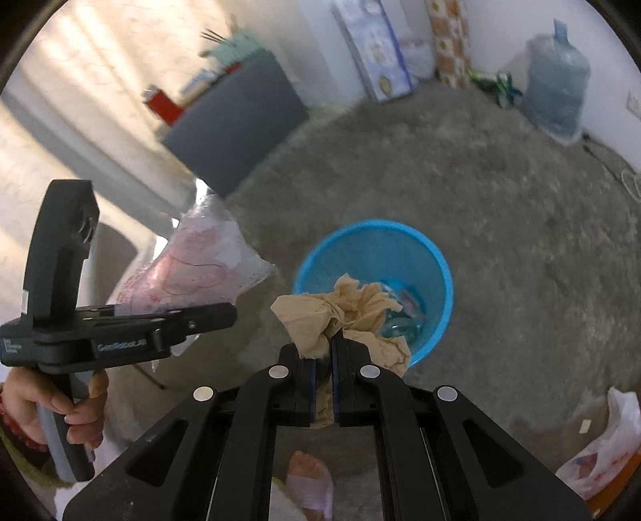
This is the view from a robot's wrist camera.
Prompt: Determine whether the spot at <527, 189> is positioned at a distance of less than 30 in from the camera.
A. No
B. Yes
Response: B.

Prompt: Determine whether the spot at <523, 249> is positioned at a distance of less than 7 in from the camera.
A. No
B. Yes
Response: A.

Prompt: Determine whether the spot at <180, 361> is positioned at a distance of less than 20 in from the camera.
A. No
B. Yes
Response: A.

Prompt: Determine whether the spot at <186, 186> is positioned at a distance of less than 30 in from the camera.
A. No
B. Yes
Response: A.

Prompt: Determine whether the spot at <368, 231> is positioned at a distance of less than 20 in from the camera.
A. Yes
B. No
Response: A.

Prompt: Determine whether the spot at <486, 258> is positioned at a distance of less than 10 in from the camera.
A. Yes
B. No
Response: B.

